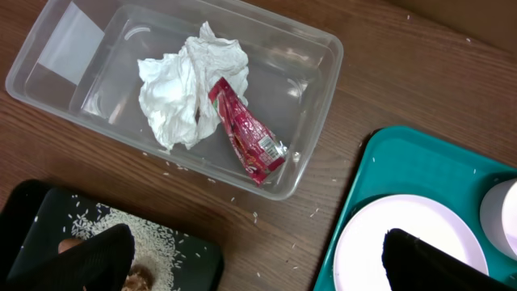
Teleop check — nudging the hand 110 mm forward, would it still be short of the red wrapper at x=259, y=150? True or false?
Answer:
true
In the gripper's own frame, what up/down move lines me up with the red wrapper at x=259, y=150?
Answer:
84 mm down
